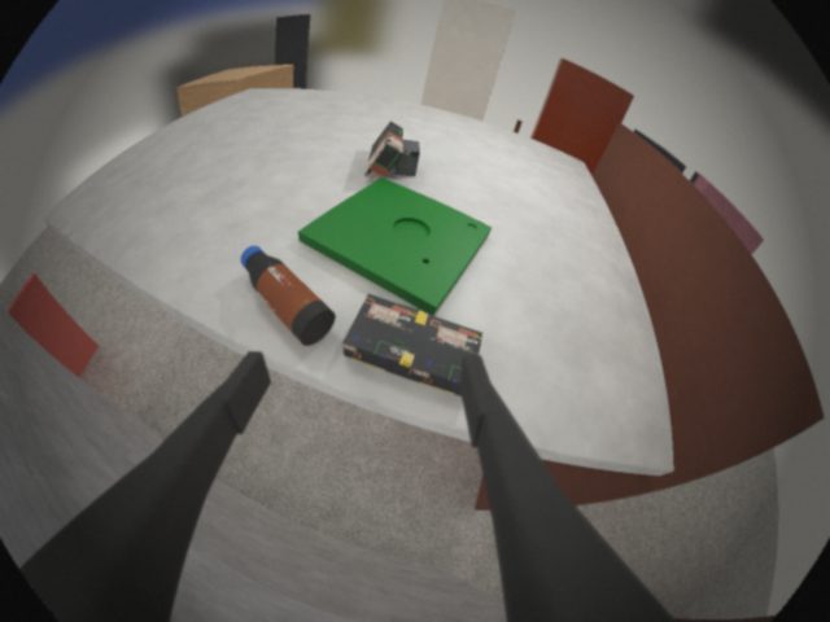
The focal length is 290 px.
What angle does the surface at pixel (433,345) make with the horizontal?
0 deg.
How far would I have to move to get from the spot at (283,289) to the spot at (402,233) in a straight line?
186 millimetres.
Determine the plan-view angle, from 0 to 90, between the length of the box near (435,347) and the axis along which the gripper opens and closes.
17 deg.
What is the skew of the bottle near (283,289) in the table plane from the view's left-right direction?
40 deg.
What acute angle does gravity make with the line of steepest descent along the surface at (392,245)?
90 deg.
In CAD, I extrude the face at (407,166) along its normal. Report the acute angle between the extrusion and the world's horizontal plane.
0 deg.
